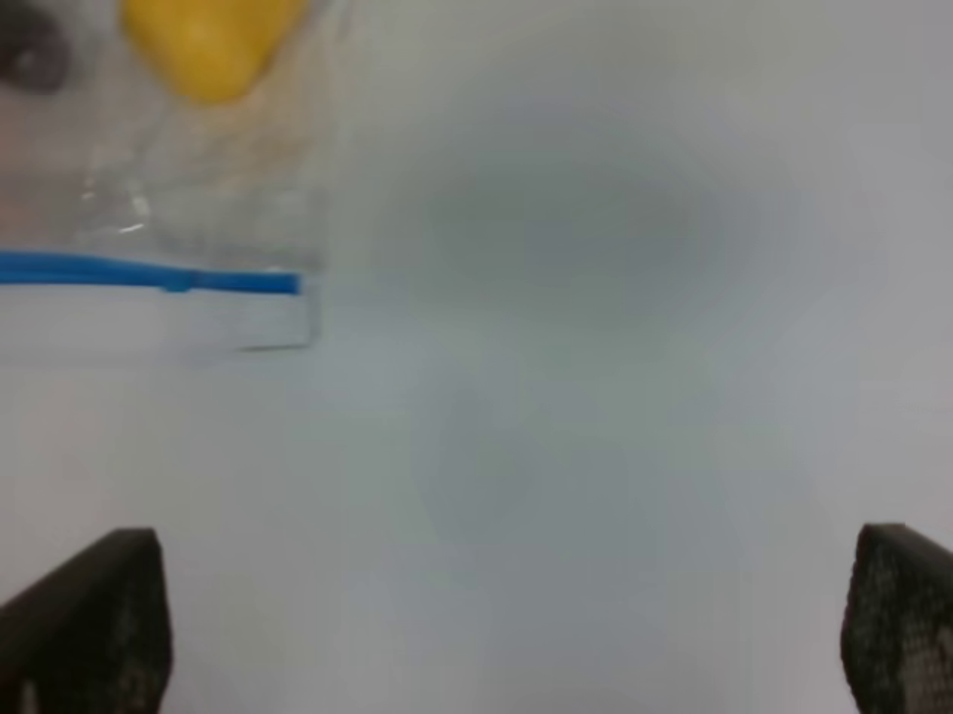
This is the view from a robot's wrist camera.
[INFO] left or right from the jaws to the yellow produce at 210,48: left
[INFO] Hand cam up/down from the tool axis for the yellow produce at 210,48: up
